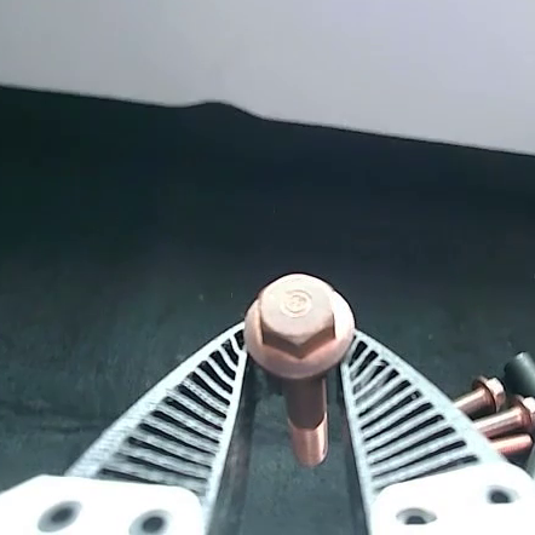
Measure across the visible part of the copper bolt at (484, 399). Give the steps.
Real size ≈ 1.8 cm
Edge pixels: (472, 389), (497, 410)
Size in pixels = √((497 - 472)² + (410 - 389)²) = 33 px
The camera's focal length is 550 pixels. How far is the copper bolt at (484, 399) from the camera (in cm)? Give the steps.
Distance from the camera = focal length · real size / size in pixels = 550 · 1.8 / 33 = 30.0 cm
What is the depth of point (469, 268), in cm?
39.6
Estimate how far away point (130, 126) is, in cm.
44.6
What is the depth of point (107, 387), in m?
0.27
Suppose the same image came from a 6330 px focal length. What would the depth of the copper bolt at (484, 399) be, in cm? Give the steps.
Distance from the camera = focal length · real size / size in pixels = 6330 · 1.8 / 33 = 345.3 cm
